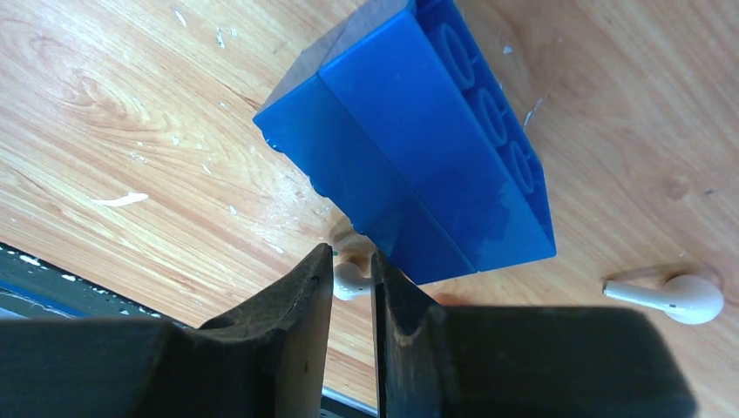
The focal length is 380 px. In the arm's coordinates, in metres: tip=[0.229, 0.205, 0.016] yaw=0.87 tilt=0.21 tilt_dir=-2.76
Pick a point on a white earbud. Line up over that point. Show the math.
White earbud: at (688, 298)
Going straight down, the gripper lands at: (352, 245)
Offset right in the image: about 0.114 m
Offset up in the image: about 0.011 m, ignoring height (the point only appears below the landing spot because of the viewpoint)
Image right, in the arm's axes = (cos(yaw), sin(yaw)) = (cos(0.87), sin(0.87)) = (0.645, 0.764)
Image up, in the arm's axes = (-sin(yaw), cos(yaw)) = (-0.764, 0.645)
Move = offset right * image right + offset up * image up = 0.114 * (0.645, 0.764) + 0.011 * (-0.764, 0.645) = (0.065, 0.094) m
Goal = tip + move = (0.229, 0.205) + (0.065, 0.094) = (0.294, 0.299) m
Distance to move = sqrt(0.065^2 + 0.094^2) = 0.114 m
Lined up to begin with (within 0.02 m)? 0.114 >= 0.02, so no
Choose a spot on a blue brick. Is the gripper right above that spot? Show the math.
Blue brick: at (386, 115)
Going straight down, the gripper lands at: (352, 245)
Offset right in the image: about 0.018 m
Offset up in the image: about 0.082 m
Image right, in the arm's axes = (cos(yaw), sin(yaw)) = (cos(0.87), sin(0.87)) = (0.645, 0.764)
Image up, in the arm's axes = (-sin(yaw), cos(yaw)) = (-0.764, 0.645)
Move = offset right * image right + offset up * image up = 0.018 * (0.645, 0.764) + 0.082 * (-0.764, 0.645) = (-0.051, 0.067) m
Goal = tip + move = (0.229, 0.205) + (-0.051, 0.067) = (0.178, 0.272) m
Distance to move = sqrt((-0.051)^2 + 0.067^2) = 0.084 m
Lined up (within 0.02 m)? 0.084 >= 0.02, so no
